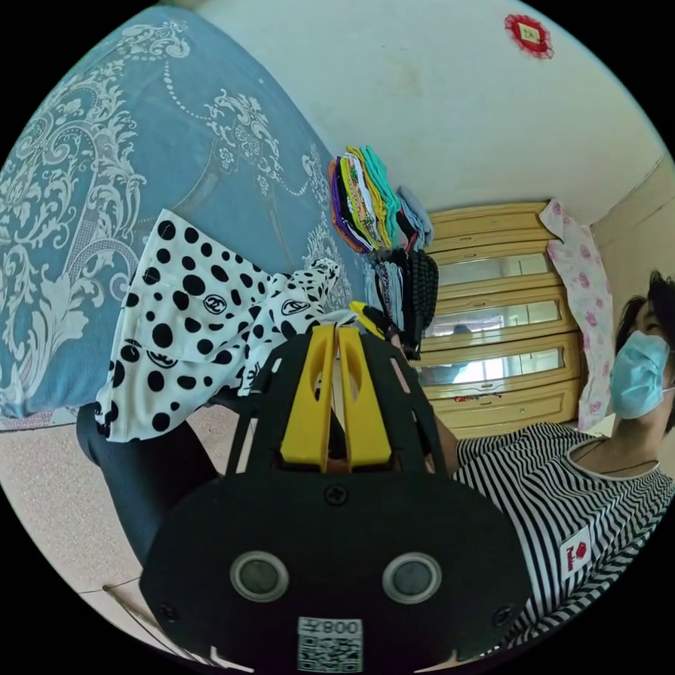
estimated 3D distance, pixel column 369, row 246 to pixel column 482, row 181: 1630 millimeters.
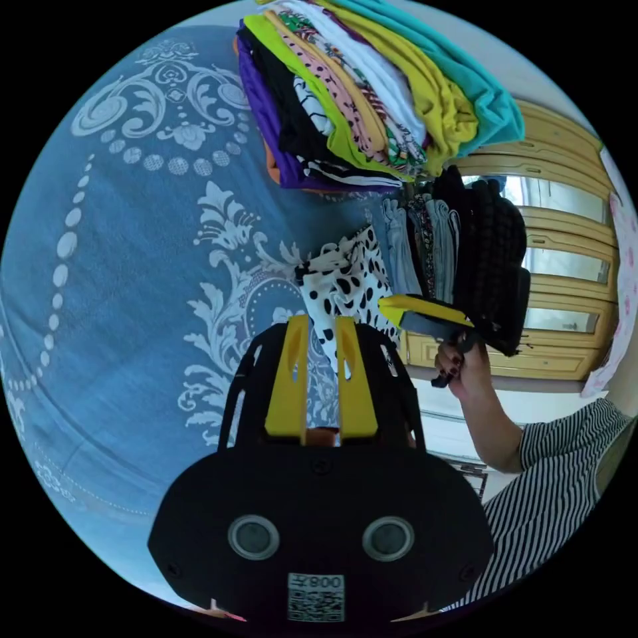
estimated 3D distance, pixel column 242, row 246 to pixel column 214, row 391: 249 millimeters.
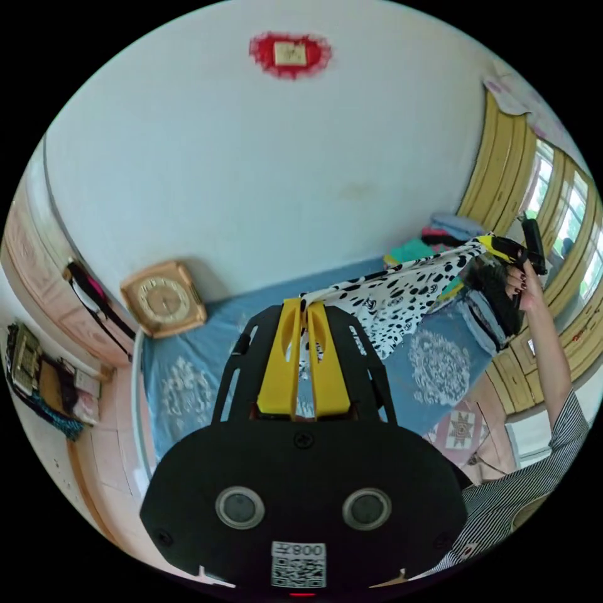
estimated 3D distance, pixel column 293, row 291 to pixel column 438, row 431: 1238 millimeters.
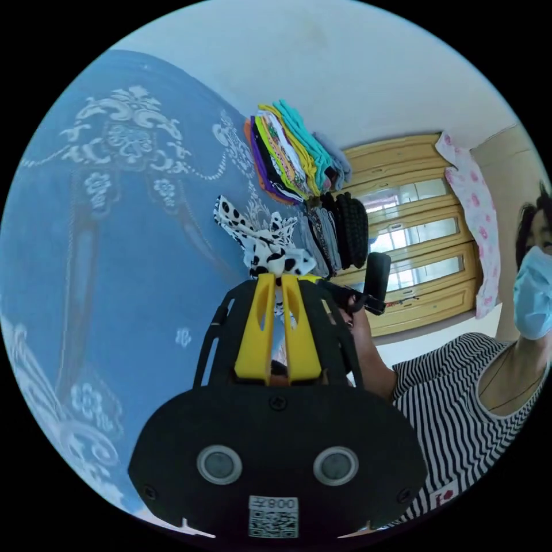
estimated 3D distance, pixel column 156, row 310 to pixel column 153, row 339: 23 millimeters.
